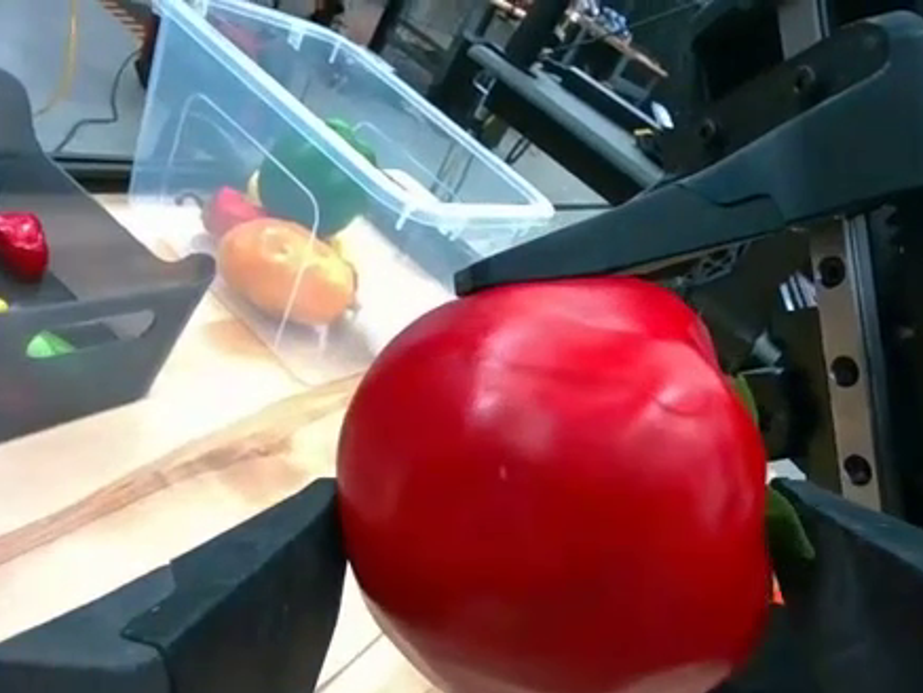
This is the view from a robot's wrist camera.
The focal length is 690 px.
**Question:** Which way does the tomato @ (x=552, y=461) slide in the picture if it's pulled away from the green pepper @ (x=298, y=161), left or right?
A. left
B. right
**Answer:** B. right

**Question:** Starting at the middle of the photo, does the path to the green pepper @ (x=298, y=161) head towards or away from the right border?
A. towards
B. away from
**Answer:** B. away from

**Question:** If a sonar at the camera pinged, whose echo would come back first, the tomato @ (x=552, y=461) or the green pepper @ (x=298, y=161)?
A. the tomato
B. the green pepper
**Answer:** A. the tomato

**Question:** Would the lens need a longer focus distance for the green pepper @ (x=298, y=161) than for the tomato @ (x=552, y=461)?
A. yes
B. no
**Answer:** A. yes

